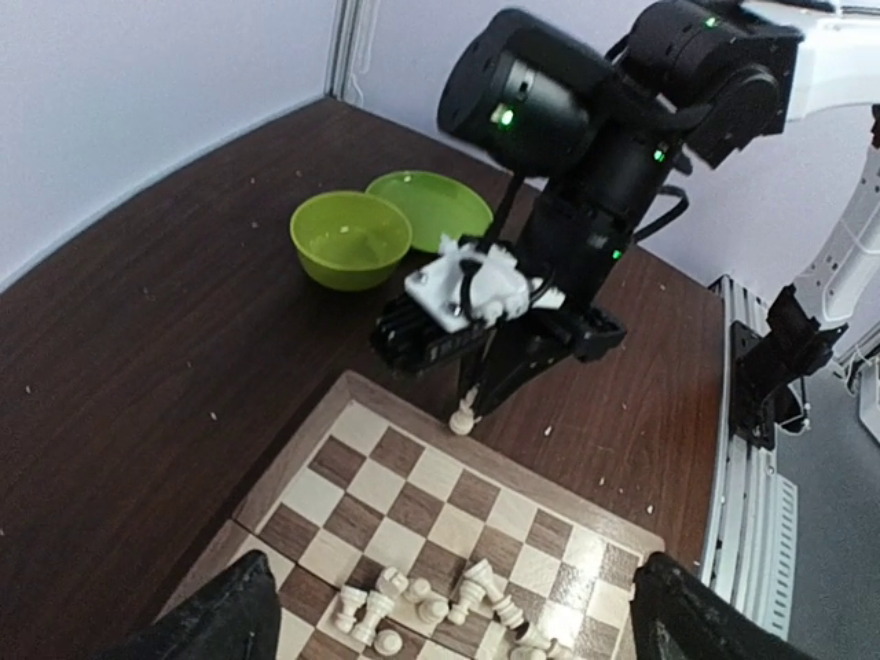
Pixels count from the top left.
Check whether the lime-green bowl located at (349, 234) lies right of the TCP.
No.

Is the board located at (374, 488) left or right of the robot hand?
left

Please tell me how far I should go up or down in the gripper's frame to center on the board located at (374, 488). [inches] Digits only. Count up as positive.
-4.8

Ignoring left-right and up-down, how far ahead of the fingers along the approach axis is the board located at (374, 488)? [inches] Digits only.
6.5

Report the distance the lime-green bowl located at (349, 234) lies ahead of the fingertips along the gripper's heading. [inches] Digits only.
15.4

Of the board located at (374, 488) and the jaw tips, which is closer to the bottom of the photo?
The jaw tips.

